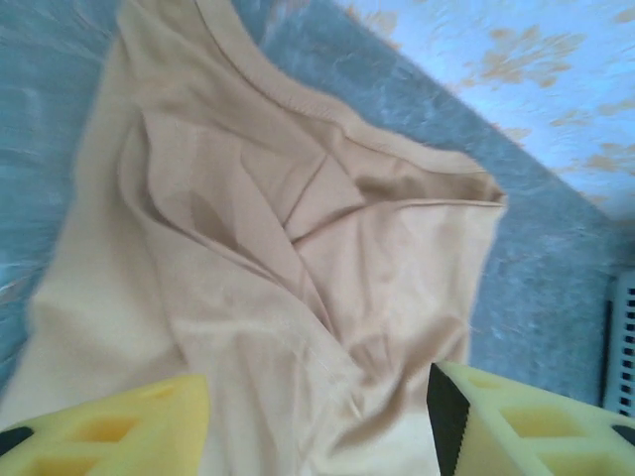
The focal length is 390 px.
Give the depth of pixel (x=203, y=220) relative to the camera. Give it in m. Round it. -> roughly 0.15 m
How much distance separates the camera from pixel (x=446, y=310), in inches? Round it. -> roughly 9 in
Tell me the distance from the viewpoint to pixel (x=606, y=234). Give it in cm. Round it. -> roughly 35 cm
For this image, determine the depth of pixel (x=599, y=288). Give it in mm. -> roughly 344 mm
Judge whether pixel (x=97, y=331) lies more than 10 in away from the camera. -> no
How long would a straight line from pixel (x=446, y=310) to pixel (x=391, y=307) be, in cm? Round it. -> roughly 5 cm
